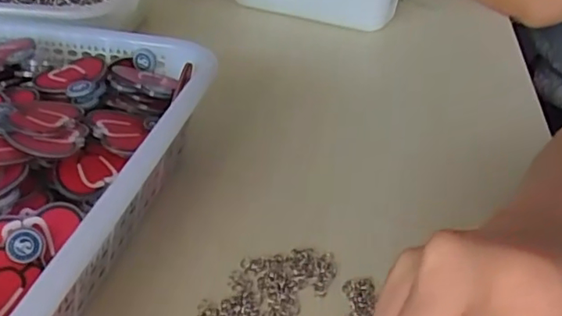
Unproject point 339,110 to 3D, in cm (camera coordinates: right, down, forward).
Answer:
(7.7, -6.3, 74.5)

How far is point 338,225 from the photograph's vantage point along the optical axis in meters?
0.851

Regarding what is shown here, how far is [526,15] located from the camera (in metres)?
0.685

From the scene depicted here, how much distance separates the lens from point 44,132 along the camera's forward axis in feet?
1.096

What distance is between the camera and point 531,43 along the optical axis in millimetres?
873

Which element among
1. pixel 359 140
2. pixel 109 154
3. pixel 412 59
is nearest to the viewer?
pixel 109 154

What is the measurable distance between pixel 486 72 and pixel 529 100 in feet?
0.305

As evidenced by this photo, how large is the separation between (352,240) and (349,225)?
0.075 feet

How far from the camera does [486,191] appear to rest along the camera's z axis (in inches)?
34.06

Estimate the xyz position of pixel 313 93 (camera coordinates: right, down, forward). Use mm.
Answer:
(42, -83, 719)

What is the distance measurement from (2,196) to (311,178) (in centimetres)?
54.5

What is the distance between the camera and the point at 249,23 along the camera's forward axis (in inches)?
26.73

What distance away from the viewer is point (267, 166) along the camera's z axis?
0.783 m

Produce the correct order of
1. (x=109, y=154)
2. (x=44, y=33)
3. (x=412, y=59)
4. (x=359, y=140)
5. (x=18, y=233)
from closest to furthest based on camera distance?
1. (x=18, y=233)
2. (x=109, y=154)
3. (x=44, y=33)
4. (x=412, y=59)
5. (x=359, y=140)

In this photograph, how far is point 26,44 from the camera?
0.435 m

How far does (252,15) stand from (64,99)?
0.360m

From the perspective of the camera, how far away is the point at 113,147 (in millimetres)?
344

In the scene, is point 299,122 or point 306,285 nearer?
point 306,285

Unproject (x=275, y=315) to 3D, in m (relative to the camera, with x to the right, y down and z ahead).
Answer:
(-0.003, 0.091, 0.325)

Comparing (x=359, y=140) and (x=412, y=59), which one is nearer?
(x=412, y=59)

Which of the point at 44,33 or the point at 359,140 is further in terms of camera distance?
the point at 359,140

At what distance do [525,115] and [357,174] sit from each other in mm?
255

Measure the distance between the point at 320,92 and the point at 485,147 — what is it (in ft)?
0.923
